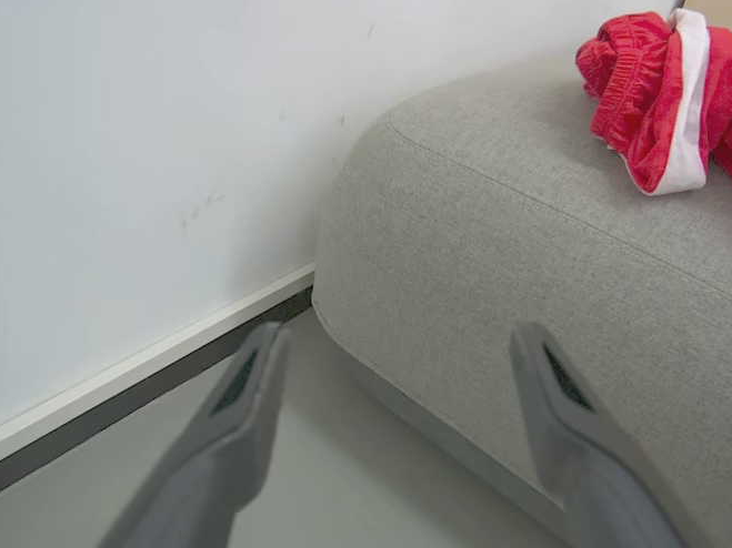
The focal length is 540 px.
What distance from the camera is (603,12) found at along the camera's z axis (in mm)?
1053

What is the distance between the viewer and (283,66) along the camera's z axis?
0.52 m

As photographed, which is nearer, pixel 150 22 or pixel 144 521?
pixel 144 521

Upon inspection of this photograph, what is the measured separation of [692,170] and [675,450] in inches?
7.42

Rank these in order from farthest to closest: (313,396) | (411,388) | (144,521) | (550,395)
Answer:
(313,396), (411,388), (550,395), (144,521)

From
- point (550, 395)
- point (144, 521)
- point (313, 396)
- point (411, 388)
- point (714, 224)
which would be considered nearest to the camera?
point (144, 521)

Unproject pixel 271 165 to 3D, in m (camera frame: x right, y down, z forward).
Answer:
(-0.097, -0.112, 0.570)

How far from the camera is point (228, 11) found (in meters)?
0.45

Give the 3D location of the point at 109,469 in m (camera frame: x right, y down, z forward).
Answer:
(-0.245, 0.188, 0.516)

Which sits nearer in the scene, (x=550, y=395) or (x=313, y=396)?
(x=550, y=395)

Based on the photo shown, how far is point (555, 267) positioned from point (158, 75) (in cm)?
33.1

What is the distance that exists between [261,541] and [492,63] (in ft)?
2.34

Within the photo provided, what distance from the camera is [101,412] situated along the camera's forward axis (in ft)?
1.74

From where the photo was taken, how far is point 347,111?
24.36 inches

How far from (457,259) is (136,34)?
284 millimetres

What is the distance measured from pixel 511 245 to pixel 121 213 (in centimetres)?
31.6

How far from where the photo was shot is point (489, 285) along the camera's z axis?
1.315ft

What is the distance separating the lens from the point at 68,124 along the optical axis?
390 millimetres

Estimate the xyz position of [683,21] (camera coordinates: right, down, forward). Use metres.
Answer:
(0.226, -0.180, 0.379)

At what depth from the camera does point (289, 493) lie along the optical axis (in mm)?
525

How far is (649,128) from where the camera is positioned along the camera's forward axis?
362 millimetres

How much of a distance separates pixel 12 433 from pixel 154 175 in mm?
249

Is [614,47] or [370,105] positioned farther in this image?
[370,105]
